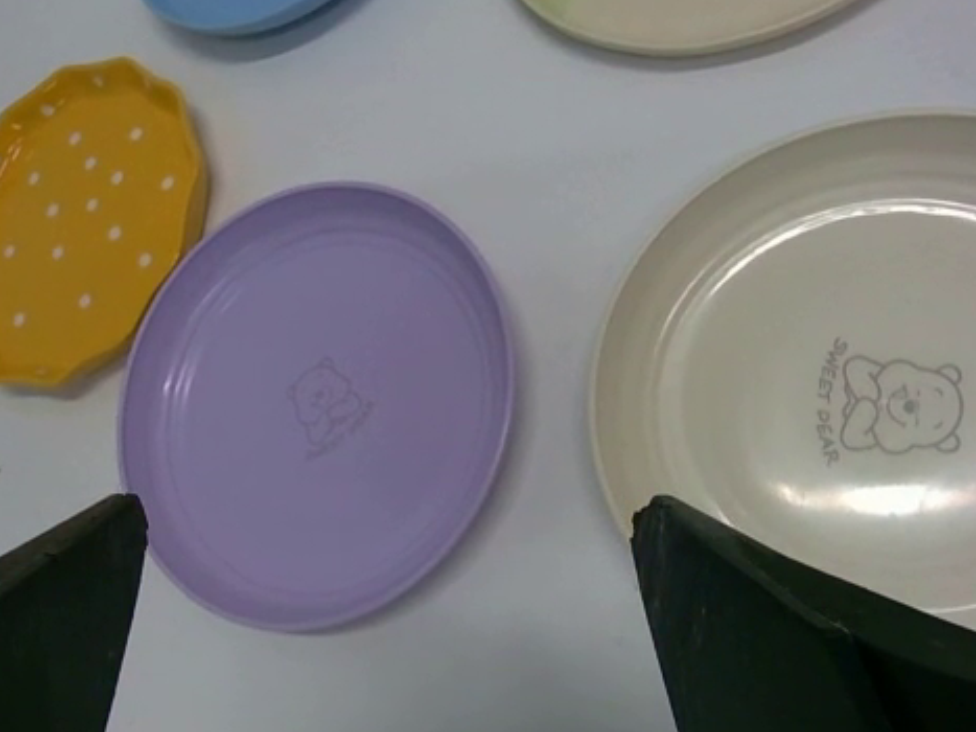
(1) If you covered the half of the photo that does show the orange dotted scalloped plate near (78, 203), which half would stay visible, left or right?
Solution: right
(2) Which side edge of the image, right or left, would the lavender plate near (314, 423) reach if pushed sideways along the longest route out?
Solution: right
